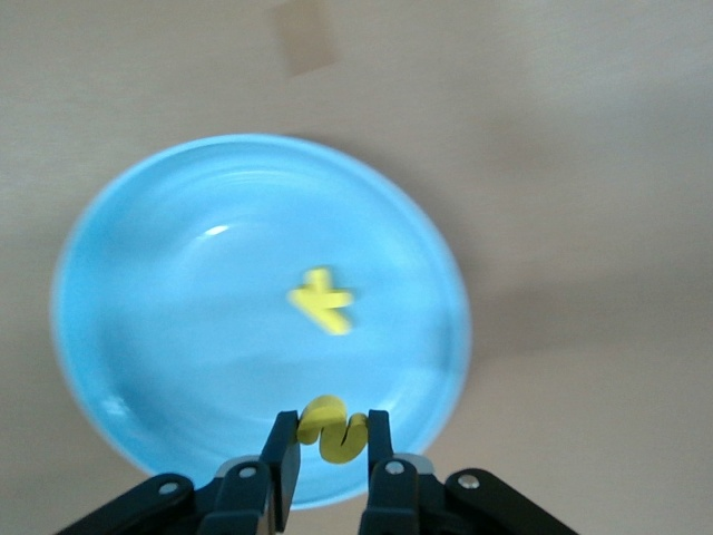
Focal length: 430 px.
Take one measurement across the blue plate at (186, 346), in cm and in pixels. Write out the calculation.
Real span ≈ 19.2 cm
Edges: (54, 333), (456, 273)
Span in pixels = √((456 - 54)² + (333 - 273)²) = 406 px
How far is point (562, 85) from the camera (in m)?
0.20
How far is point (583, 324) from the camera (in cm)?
23.0
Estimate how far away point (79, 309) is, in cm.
20.6
